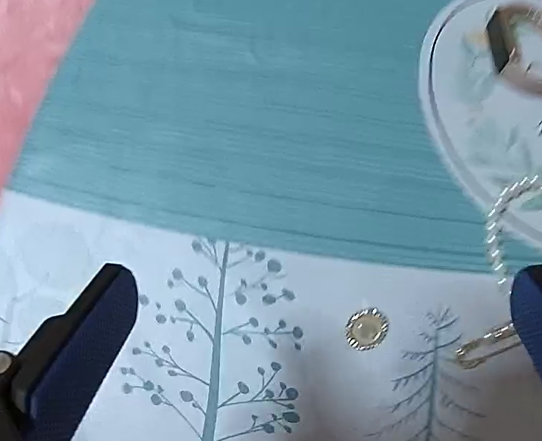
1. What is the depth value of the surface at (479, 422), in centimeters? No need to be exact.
19 centimeters
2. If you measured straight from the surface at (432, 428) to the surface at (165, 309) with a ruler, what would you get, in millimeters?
137 millimeters
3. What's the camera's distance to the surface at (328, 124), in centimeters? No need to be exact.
24 centimeters
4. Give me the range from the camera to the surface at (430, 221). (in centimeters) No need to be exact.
22 centimeters
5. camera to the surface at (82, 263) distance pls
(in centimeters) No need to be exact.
22 centimeters
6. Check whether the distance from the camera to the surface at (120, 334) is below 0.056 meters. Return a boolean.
false
